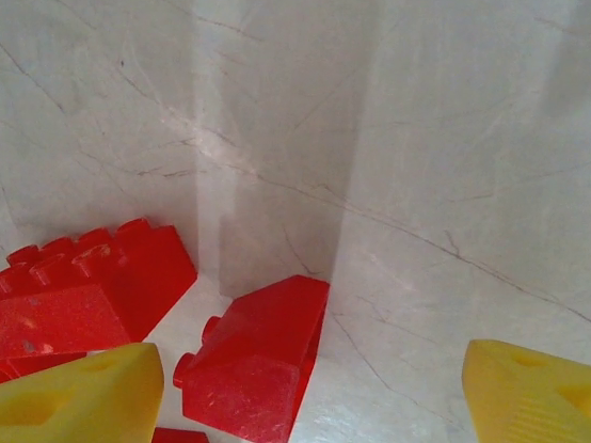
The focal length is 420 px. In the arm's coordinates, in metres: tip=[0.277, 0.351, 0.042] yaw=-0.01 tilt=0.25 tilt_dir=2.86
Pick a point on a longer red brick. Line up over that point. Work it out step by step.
Longer red brick: at (76, 294)
Spot straight below the gripper: (317, 344)
Error right in the image ≈ -0.057 m
Error up in the image ≈ 0.010 m
Image right, in the arm's axes = (cos(yaw), sin(yaw)) = (cos(-0.01), sin(-0.01)) = (1.000, -0.010)
Image up, in the arm's axes = (-sin(yaw), cos(yaw)) = (0.010, 1.000)
Move = error right × image right + error up × image up = -0.057 × (1.000, -0.010) + 0.010 × (0.010, 1.000) = (-0.057, 0.011) m
Target = tip + move = (0.277, 0.351) + (-0.057, 0.011) = (0.220, 0.362) m
Length of the move = √((-0.057)² + 0.011²) = 0.058 m
Already lined up (within 0.02 m)? 0.058 ≥ 0.02, so no
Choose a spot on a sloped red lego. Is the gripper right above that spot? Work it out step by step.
Sloped red lego: at (251, 358)
Spot straight below the gripper: (317, 344)
Error right in the image ≈ -0.014 m
Error up in the image ≈ -0.001 m
Image right, in the arm's axes = (cos(yaw), sin(yaw)) = (cos(-0.01), sin(-0.01)) = (1.000, -0.010)
Image up, in the arm's axes = (-sin(yaw), cos(yaw)) = (0.010, 1.000)
Move = error right × image right + error up × image up = -0.014 × (1.000, -0.010) + (-0.001) × (0.010, 1.000) = (-0.014, -0.001) m
Target = tip + move = (0.277, 0.351) + (-0.014, -0.001) = (0.263, 0.350) m
Length of the move = √((-0.014)² + (-0.001)²) = 0.014 m
Lined up (within 0.02 m)? 0.014 < 0.02, so yes
